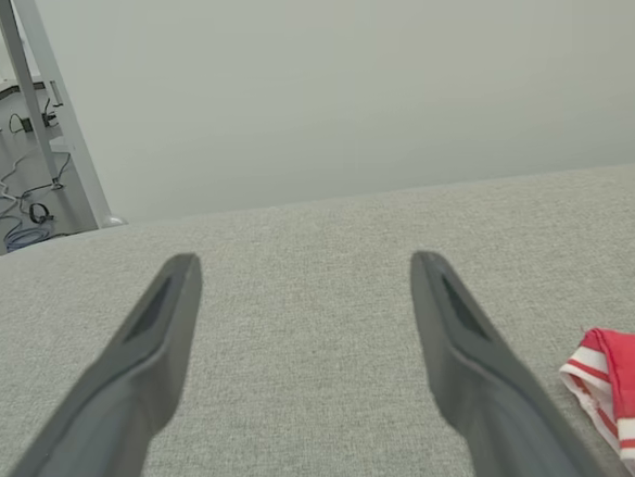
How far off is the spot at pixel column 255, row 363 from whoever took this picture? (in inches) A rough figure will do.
Around 12 in.

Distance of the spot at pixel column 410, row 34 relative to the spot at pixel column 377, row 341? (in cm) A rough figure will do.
Around 46 cm.

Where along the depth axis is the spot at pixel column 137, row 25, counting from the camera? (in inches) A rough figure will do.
Around 26 in.

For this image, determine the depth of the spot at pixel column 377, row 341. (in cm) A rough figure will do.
Around 31 cm.

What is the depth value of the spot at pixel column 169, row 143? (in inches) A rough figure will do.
Around 29 in.

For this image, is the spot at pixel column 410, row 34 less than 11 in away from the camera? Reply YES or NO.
NO.

